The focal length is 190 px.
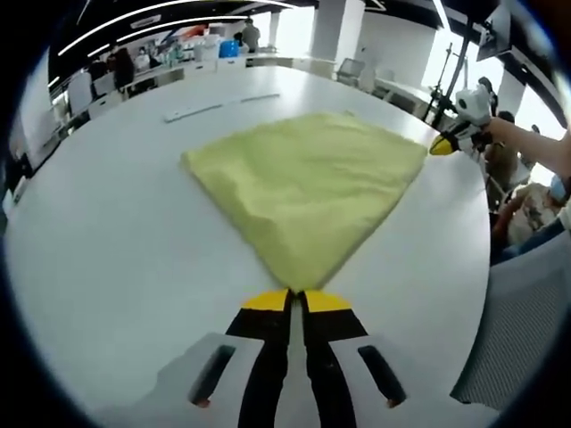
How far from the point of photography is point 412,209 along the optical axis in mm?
206

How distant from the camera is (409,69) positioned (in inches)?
104.26

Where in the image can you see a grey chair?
(517, 339)

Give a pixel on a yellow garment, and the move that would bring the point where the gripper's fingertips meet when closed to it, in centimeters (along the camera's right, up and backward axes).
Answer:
(303,183), offset (1.3, 8.1, -7.4)

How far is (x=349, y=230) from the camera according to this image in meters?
0.162

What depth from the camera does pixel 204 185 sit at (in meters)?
0.187

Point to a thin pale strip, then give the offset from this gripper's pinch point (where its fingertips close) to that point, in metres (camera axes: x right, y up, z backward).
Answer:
(219, 107), offset (-0.159, 0.276, -0.218)

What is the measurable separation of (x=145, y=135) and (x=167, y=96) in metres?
0.304

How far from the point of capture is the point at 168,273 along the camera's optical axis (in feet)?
0.416

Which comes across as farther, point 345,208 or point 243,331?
point 345,208

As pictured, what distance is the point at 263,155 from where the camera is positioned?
0.735 feet

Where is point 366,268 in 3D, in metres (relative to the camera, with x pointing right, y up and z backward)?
(0.061, -0.048, -0.147)

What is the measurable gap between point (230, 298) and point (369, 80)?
325.6 cm

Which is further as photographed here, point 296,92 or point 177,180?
point 296,92

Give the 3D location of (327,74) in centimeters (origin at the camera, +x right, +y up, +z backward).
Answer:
(63.0, 257.0, -282.8)

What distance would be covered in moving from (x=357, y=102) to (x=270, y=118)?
1.083ft

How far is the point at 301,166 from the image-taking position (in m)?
0.218

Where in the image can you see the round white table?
(107,259)

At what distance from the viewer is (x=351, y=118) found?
1.180ft

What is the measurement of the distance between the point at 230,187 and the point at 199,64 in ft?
7.506

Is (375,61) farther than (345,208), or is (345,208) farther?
(375,61)
